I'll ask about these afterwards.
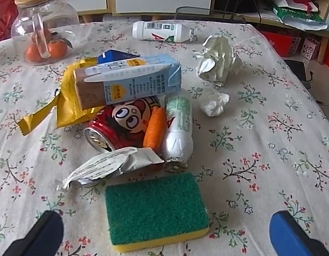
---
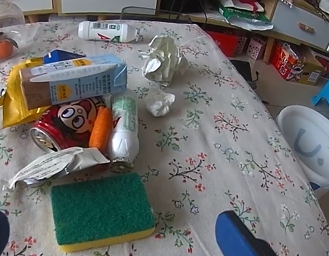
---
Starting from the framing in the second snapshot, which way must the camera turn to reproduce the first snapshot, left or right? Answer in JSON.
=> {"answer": "left"}
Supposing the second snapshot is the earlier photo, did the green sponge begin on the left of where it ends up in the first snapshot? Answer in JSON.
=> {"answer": "yes"}
